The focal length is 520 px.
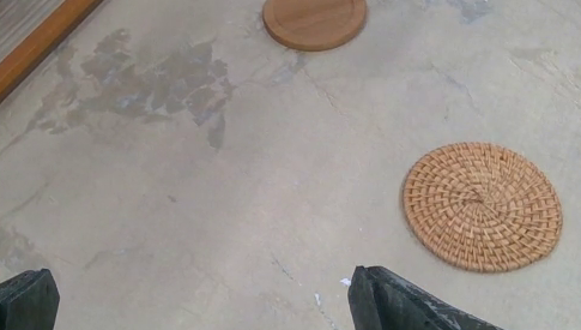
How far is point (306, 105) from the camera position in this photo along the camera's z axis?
0.413 m

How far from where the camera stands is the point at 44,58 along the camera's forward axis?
455mm

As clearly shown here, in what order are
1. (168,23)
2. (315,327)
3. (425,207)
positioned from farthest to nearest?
(168,23)
(425,207)
(315,327)

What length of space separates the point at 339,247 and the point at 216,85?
17.4 centimetres

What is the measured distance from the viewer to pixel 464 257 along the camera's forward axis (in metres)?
0.337

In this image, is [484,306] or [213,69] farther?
[213,69]

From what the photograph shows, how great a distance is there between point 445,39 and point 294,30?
0.124m

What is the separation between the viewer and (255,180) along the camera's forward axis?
377 mm

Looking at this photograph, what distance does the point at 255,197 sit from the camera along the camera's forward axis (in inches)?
14.52

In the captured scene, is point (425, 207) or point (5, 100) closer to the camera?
point (425, 207)

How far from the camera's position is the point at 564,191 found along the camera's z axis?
365mm

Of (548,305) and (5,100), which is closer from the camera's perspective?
(548,305)

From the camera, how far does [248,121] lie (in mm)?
406

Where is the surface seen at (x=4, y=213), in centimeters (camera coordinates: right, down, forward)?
(-21.8, 3.6, 36.7)

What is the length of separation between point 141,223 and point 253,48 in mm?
184

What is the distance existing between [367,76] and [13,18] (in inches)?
13.54

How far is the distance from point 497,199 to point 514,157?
0.123ft

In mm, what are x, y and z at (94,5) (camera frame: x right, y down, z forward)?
(-190, -153, 485)

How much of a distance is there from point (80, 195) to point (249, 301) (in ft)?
0.508

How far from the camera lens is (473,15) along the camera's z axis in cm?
46.1

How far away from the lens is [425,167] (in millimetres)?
375

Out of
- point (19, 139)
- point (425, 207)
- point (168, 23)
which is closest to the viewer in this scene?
point (425, 207)

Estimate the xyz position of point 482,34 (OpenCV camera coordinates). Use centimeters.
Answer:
(15.5, -10.6, 44.8)
